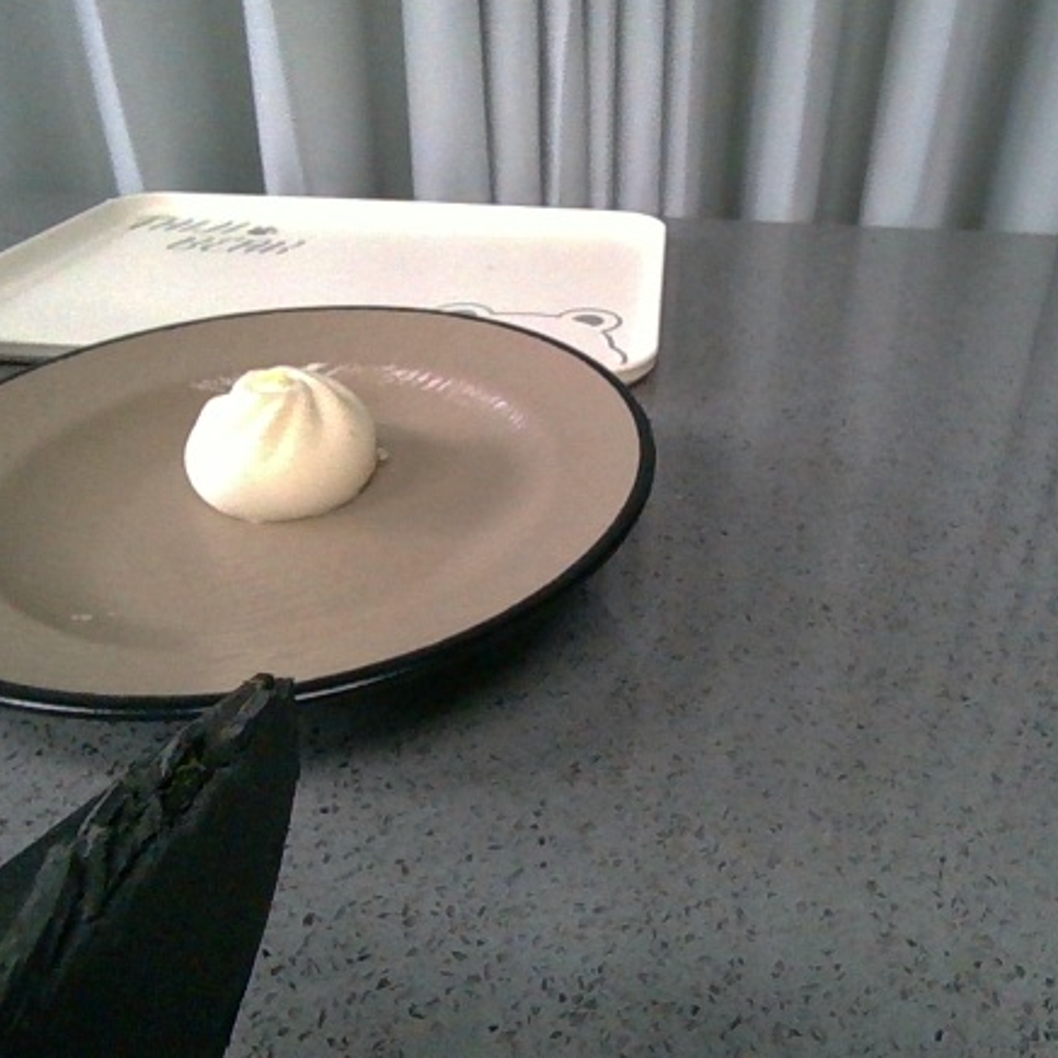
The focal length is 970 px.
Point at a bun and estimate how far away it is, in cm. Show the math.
Position in the image: (284, 441)
Edge pixels: (187, 444), (378, 444)
Apparent size = 378 - 187 = 191 px
Physical size ≈ 5.8 cm
Depth = focal length · physical size / apparent size = 970 · 5.8 / 191 = 29.5 cm
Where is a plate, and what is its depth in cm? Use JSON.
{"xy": [54, 601], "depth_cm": 25.8}
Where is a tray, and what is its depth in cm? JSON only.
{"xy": [299, 272], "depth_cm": 58.1}
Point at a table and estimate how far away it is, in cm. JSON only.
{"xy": [952, 502], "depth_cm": 36.5}
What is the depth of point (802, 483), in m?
0.376
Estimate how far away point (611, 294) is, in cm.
55.4
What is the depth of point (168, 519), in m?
0.308
